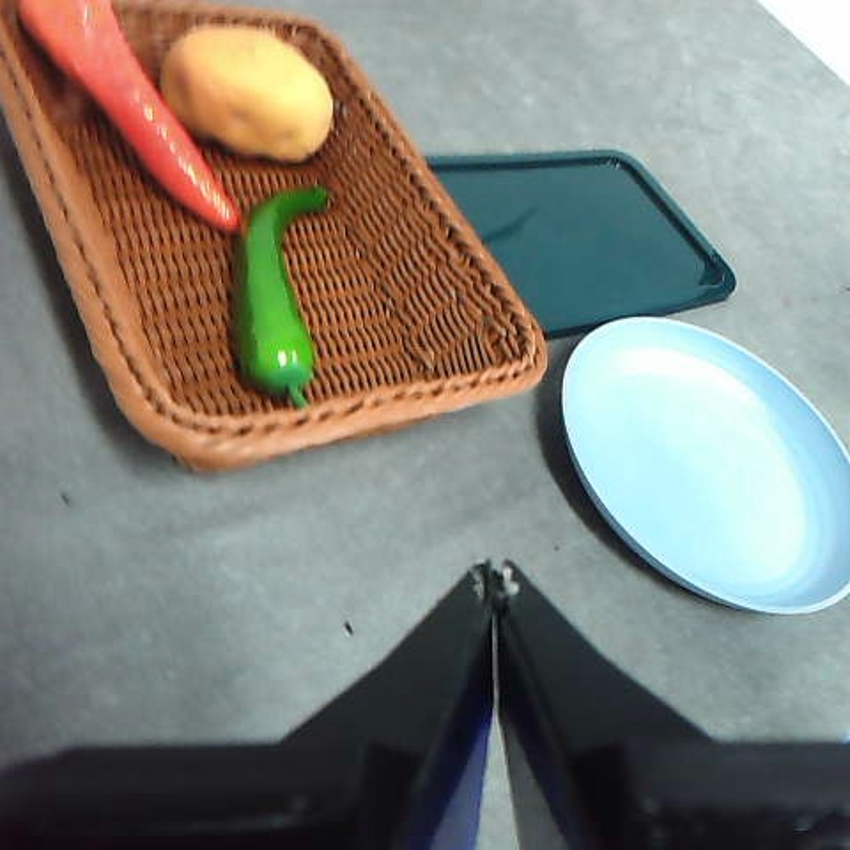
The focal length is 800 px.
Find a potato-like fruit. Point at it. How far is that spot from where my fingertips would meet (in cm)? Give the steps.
Where the fingertips would meet: at (494, 588), depth: about 13.3 cm
Potato-like fruit: at (247, 92), depth: about 42.3 cm
Ahead = object depth - fingertip depth = 42.3 - 13.3 = 29.0 cm
Right of the fingertips: about -13.0 cm
Down from the fingertips: about -20.2 cm
Total distance = sqrt(ahead^2 + right^2 + down^2) = sqrt(29.0^2 + (-13.0)^2 + (-20.2)^2) = 37.7 cm
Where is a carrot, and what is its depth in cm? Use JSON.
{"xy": [126, 100], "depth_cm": 39.1}
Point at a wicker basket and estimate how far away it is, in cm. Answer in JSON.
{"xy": [447, 381], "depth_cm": 35.1}
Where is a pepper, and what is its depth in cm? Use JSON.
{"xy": [273, 296], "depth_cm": 37.2}
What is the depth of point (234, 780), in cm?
5.4
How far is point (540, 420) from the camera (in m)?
0.448
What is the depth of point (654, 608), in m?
0.401
